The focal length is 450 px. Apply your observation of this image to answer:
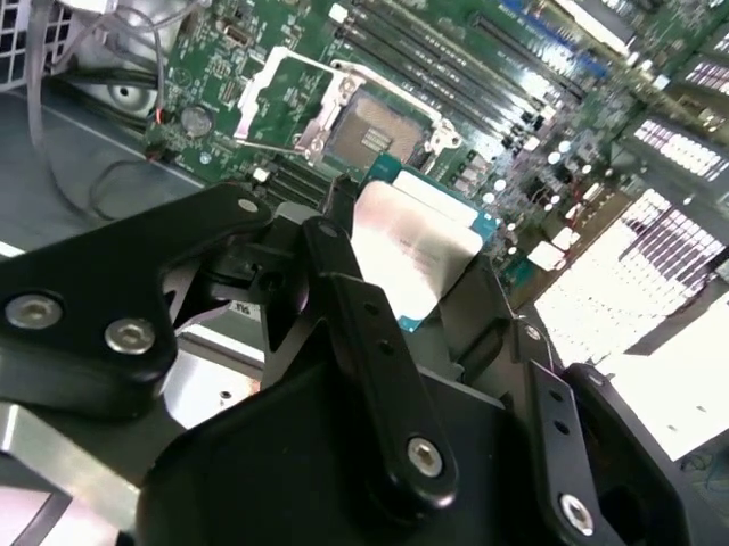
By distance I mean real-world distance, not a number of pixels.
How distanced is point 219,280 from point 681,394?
1.819ft

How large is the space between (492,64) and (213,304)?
0.26 meters

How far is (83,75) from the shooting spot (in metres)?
0.31

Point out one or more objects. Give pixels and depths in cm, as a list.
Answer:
- cpu [416, 243]: 14.4 cm

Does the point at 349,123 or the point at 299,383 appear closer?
the point at 299,383

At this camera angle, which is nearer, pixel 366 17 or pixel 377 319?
pixel 377 319

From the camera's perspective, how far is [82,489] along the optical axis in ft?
0.20

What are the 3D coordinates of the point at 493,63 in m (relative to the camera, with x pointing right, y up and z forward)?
(0.083, 0.133, 0.286)

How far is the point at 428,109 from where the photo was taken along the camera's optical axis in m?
0.30

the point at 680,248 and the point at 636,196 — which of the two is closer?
the point at 680,248

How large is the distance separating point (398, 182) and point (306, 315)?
0.07 m

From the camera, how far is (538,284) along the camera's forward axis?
0.35 m

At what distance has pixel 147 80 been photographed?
0.31 m

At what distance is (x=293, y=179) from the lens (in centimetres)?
32.8

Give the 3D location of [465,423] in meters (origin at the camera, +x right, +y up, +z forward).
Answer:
(0.019, -0.028, 0.083)

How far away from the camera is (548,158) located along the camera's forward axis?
0.31m

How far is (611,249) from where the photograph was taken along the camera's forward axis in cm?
29.8

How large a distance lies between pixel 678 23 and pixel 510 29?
0.336 ft
